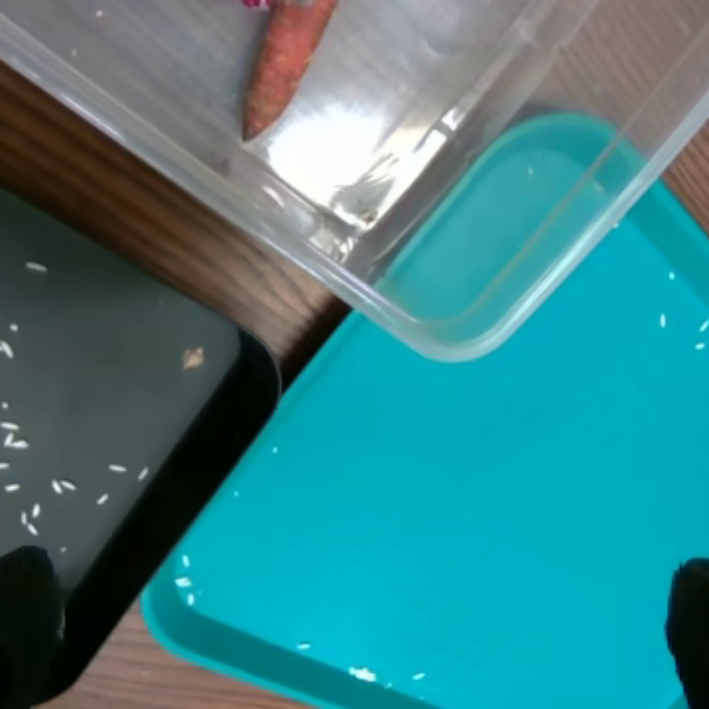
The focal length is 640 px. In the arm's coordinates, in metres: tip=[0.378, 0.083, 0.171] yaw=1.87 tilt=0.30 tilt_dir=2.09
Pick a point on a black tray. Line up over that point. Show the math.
Black tray: pixel (113, 404)
Where the gripper would land: (235, 276)
Offset right in the picture ≈ -0.052 m
Offset up in the picture ≈ -0.049 m
Picture right, in the arm's axes = (cos(yaw), sin(yaw)) = (cos(1.87), sin(1.87)) = (-0.295, 0.956)
Picture up, in the arm's axes = (-sin(yaw), cos(yaw)) = (-0.956, -0.295)
Move = offset right × picture right + offset up × picture up = -0.052 × (-0.295, 0.956) + (-0.049) × (-0.956, -0.295) = (0.062, -0.035) m
Target = tip + move = (0.378, 0.083) + (0.062, -0.035) = (0.440, 0.048) m
Length of the move = √(0.062² + (-0.035)²) = 0.071 m
Lined up already (within 0.02 m)? 0.071 ≥ 0.02, so no
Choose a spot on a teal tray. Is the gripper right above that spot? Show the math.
Teal tray: pixel (457, 515)
Where the gripper would land: (235, 276)
Offset right in the picture ≈ 0.105 m
Offset up in the picture ≈ -0.133 m
Picture right, in the arm's axes = (cos(yaw), sin(yaw)) = (cos(1.87), sin(1.87)) = (-0.295, 0.956)
Picture up, in the arm's axes = (-sin(yaw), cos(yaw)) = (-0.956, -0.295)
Move = offset right × picture right + offset up × picture up = 0.105 × (-0.295, 0.956) + (-0.133) × (-0.956, -0.295) = (0.096, 0.140) m
Target = tip + move = (0.378, 0.083) + (0.096, 0.140) = (0.474, 0.223) m
Length of the move = √(0.096² + 0.140²) = 0.170 m
Lined up (within 0.02 m)? 0.170 ≥ 0.02, so no
